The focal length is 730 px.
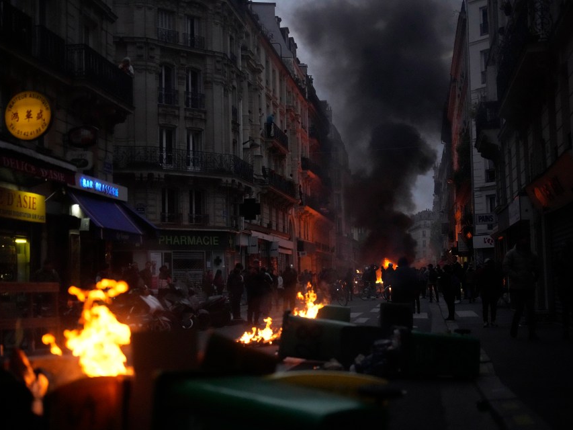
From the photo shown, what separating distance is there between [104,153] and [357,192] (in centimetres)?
3818

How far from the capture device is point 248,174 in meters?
41.0

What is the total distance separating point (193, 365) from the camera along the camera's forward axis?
4.37 metres

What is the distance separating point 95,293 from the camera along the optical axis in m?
12.4

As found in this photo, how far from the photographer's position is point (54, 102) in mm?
19652

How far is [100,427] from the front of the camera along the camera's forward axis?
3.49 meters

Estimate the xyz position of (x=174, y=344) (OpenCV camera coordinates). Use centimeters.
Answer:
(-68, 78, 442)

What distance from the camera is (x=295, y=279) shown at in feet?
77.2

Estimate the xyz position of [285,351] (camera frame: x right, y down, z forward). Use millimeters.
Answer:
(-18, 1803, 9720)

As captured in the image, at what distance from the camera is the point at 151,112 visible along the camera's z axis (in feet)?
119

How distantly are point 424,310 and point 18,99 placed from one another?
14.7m

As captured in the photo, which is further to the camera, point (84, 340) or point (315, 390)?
point (84, 340)

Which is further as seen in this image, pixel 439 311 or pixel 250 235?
pixel 250 235

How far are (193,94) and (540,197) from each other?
2329 centimetres

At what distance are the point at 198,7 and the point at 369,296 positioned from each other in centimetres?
1737

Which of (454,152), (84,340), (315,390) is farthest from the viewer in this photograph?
(454,152)

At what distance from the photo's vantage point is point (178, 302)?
17.3m

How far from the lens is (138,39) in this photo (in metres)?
35.8

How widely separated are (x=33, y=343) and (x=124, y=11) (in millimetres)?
27650

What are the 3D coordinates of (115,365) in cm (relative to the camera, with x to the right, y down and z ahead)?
(-120, 106, 515)

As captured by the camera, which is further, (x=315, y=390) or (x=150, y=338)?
(x=150, y=338)

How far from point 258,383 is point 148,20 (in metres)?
35.5

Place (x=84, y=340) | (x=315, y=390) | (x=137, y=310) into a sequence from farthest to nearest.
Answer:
(x=137, y=310) → (x=84, y=340) → (x=315, y=390)
